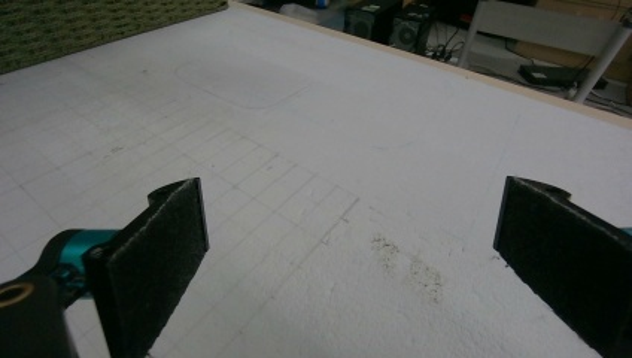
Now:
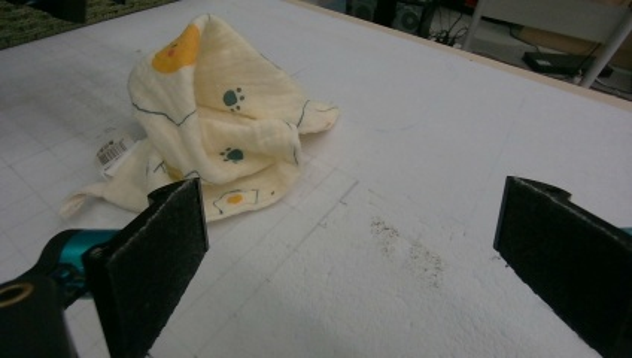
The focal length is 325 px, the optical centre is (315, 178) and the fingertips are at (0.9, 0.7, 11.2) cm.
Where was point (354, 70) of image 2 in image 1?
[352, 89]
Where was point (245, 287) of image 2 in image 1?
[250, 304]
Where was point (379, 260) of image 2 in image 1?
[380, 276]
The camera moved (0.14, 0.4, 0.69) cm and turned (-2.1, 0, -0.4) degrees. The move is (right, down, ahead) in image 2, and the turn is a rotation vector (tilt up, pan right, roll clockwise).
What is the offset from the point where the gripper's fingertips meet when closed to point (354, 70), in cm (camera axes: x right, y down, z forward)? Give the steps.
Same point in image 1: (352, 89)
Lens distortion: small
With the camera's turn undone = (352, 89) rotated by (2.1, 0, 0.4) degrees = (353, 76)
Parallax in y = 76 - 70 = 6 px, too small to triangulate
Depth by eye: about 34.7 cm
Right of the camera = (x - centre x) * depth / focal length = (354 - 315) * 34.7 / 325 = 4.2 cm
Down from the camera = (y - centre y) * depth / focal length = (70 - 178) * 34.7 / 325 = -11.5 cm
Offset = (right, down, depth) - fingertips = (4.2, -11.5, 34.7) - (0.9, 0.7, 11.2) = (3.3, -12.2, 23.5) cm
Would the fingertips close on that exact spot? no
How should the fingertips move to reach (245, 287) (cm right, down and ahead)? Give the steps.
Same point in image 1: (250, 304)
Lens distortion: small
With the camera's turn undone = (250, 304) rotated by (2.1, 0, 0.4) degrees = (250, 290)
Parallax in x = 250 - 245 = 5 px, too small to triangulate
Depth by eye: about 17.0 cm
Right of the camera = (x - centre x) * depth / focal length = (245 - 315) * 17.0 / 325 = -3.7 cm
Down from the camera = (y - centre y) * depth / focal length = (287 - 178) * 17.0 / 325 = 5.7 cm
Offset = (right, down, depth) - fingertips = (-3.7, 5.7, 17.0) - (0.9, 0.7, 11.2) = (-4.6, 5.0, 5.8) cm
Would the fingertips close on that exact spot? no
